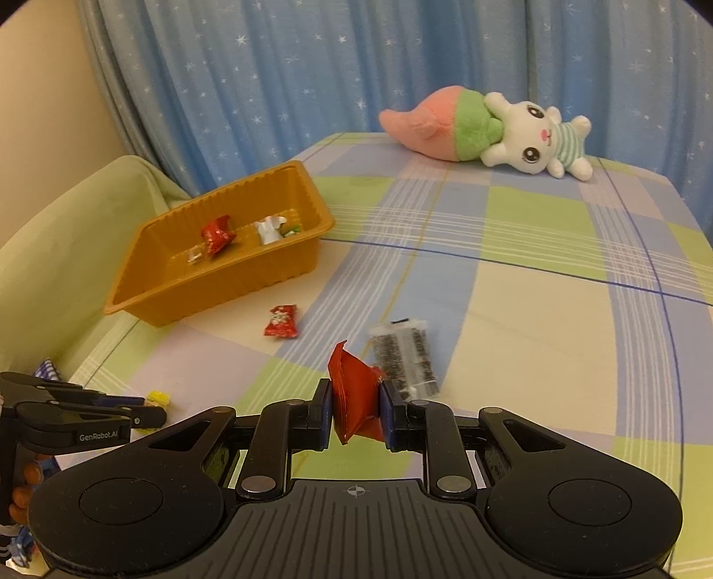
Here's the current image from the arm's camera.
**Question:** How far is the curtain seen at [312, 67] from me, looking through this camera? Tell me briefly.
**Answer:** Looks like 680 mm.

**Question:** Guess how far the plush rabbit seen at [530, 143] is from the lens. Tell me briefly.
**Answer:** Estimated at 409 mm.

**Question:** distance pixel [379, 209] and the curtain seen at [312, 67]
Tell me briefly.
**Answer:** It comes to 552 mm.

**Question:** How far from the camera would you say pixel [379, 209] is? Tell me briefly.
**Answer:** 438 mm from the camera.

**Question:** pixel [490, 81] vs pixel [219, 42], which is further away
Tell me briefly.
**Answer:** Pixel [219, 42] sits farther back.

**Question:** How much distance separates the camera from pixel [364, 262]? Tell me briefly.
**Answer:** It's 364 mm away.

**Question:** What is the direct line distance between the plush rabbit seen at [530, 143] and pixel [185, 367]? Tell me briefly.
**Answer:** I'd say 545 mm.

